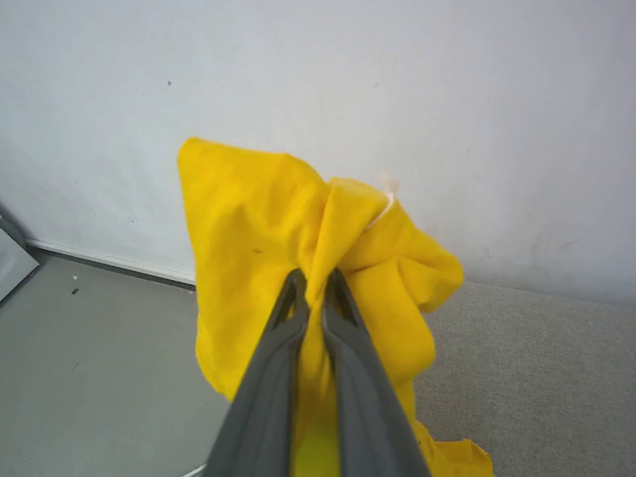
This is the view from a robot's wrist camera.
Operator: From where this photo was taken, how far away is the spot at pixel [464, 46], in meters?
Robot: 0.319
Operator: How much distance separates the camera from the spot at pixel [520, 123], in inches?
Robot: 13.6
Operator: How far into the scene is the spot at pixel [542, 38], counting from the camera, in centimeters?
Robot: 28.7
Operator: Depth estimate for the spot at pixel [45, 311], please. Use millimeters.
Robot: 1096
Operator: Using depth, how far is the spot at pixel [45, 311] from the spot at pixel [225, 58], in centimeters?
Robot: 113.2
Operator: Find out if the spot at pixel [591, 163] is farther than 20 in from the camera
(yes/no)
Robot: no
